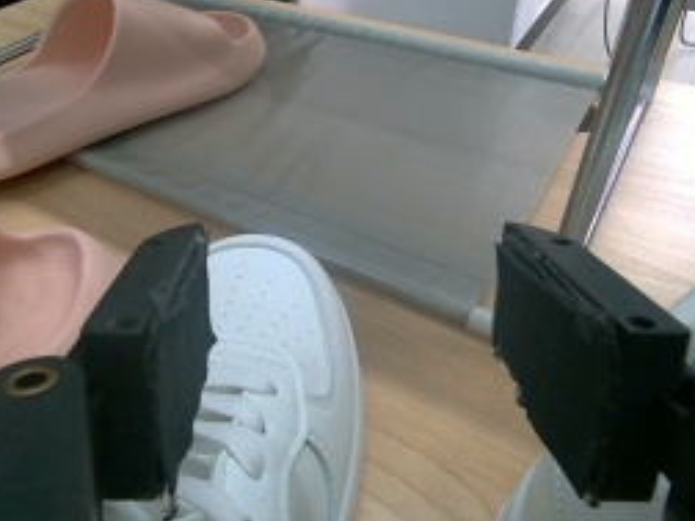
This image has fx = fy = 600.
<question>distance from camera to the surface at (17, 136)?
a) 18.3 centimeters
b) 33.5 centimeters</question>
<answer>b)</answer>
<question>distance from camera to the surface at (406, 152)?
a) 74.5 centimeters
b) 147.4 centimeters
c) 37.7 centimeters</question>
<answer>c)</answer>
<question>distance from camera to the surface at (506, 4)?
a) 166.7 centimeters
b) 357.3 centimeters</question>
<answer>a)</answer>
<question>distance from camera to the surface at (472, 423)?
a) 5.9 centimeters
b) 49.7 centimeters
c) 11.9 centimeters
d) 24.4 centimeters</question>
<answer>d)</answer>
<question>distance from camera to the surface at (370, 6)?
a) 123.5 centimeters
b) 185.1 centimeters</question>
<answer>b)</answer>
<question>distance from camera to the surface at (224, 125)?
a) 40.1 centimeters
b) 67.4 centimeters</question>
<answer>a)</answer>
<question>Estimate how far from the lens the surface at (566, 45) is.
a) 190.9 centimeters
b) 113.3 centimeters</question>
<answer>a)</answer>
